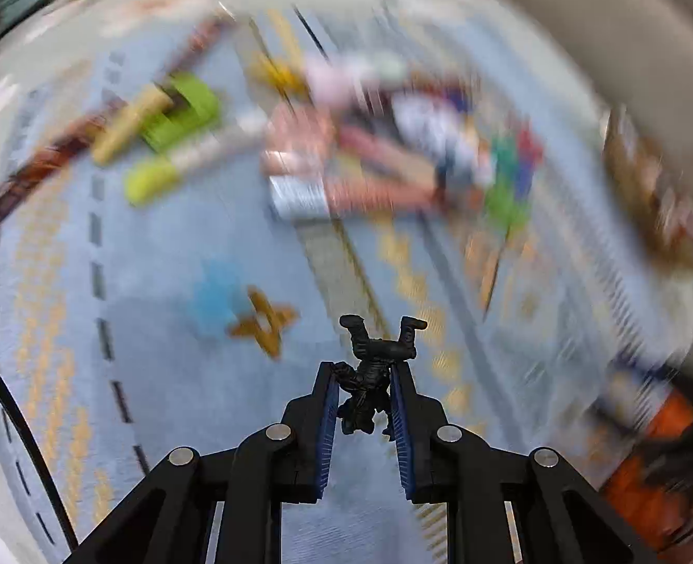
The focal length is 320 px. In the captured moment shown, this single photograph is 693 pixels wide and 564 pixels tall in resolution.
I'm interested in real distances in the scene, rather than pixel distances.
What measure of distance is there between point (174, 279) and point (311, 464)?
0.151 metres

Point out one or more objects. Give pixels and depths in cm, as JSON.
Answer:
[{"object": "light blue toy", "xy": [213, 296], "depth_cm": 17.8}, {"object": "blue patterned rug", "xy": [168, 391], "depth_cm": 15.5}]

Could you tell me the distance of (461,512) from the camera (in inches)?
1.92

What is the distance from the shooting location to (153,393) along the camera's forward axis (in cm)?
15.2

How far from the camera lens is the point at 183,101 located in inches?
7.78

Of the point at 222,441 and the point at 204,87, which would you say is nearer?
the point at 222,441

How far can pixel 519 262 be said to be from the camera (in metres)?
0.234

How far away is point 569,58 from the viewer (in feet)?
1.430

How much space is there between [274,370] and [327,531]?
103mm

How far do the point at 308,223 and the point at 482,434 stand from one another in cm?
18.2

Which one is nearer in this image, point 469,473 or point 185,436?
point 469,473

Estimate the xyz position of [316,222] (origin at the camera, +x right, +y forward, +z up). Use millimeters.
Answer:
(-20, 207, 39)

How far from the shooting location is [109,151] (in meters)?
0.187

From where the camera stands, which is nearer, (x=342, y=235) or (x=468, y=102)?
(x=342, y=235)

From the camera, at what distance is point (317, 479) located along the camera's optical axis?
66 mm

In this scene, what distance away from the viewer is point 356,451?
16.5cm

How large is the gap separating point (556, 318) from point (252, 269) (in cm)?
23.7

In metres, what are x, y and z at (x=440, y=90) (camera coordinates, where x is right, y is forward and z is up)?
(0.088, 0.258, 0.184)
